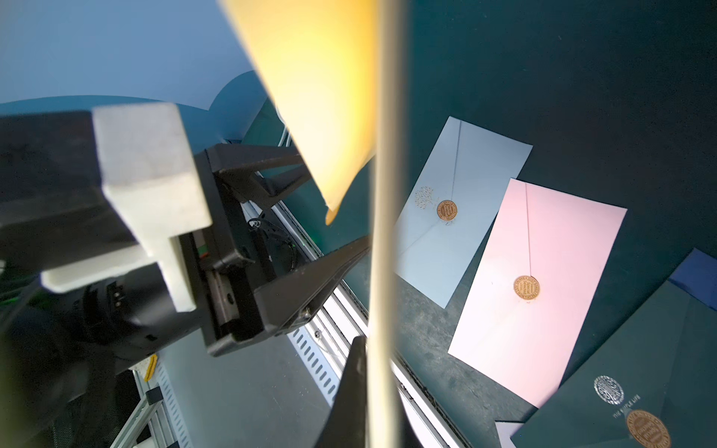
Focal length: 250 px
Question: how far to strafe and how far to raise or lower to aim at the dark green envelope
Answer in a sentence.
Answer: The horizontal and vertical correction to target the dark green envelope is 28.0 centimetres right and 14.6 centimetres down.

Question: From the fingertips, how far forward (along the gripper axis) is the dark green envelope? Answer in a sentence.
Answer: Ignoring sideways offset, the dark green envelope is ahead of the fingertips along the tool axis by 9.1 centimetres.

